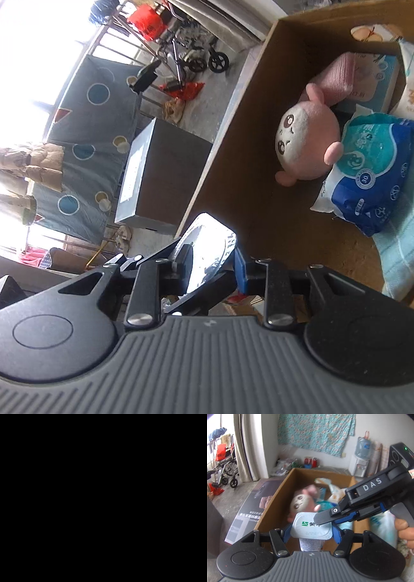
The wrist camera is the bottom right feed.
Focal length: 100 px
Operator: Between pixel column 238, row 508 and pixel column 360, row 455, what's closest to the camera?
Robot: Pixel column 238, row 508
Operator: What's the distance to pixel column 296, row 453 from the camera position? A rough figure will do.
Robot: Approx. 172 cm
Operator: From this vantage point, how far off is the poster at column 249, row 504? A rough figure will do.
Robot: Approx. 47 cm
Operator: What's the depth to the white yogurt cup at column 310, row 527? A rough figure will do.
Robot: Approx. 13 cm
Operator: Pixel column 325, row 419 and pixel column 320, row 504: which one is nearer to the camera?
Robot: Pixel column 320, row 504
